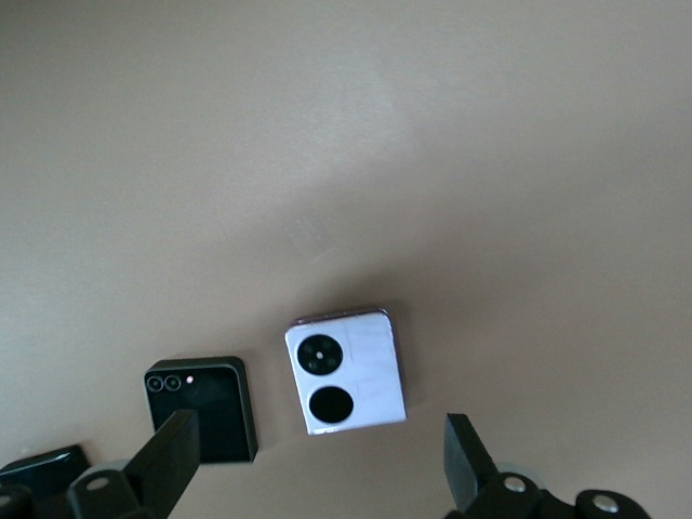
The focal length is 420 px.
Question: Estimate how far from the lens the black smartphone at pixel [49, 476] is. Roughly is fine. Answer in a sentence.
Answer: The depth at the black smartphone at pixel [49, 476] is 33 centimeters.

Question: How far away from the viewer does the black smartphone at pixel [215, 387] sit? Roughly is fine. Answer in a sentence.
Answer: Along the camera's viewing axis, the black smartphone at pixel [215, 387] is 30 centimeters out.

